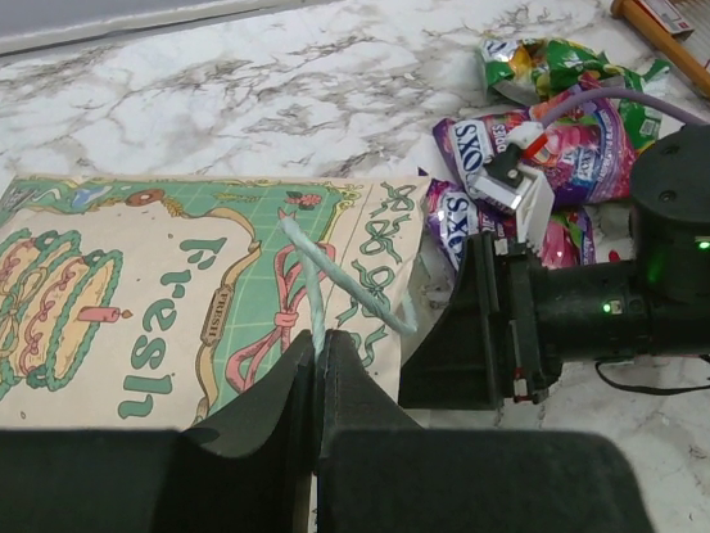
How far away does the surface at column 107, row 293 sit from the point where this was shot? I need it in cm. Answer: 21.8 cm or so.
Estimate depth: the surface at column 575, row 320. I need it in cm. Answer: I'd estimate 27.2 cm.
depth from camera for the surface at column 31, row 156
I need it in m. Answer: I'd say 0.450 m.
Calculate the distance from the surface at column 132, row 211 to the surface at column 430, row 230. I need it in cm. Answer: Straight line: 25.4 cm.
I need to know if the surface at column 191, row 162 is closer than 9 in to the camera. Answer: No.
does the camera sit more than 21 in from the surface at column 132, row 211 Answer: No.
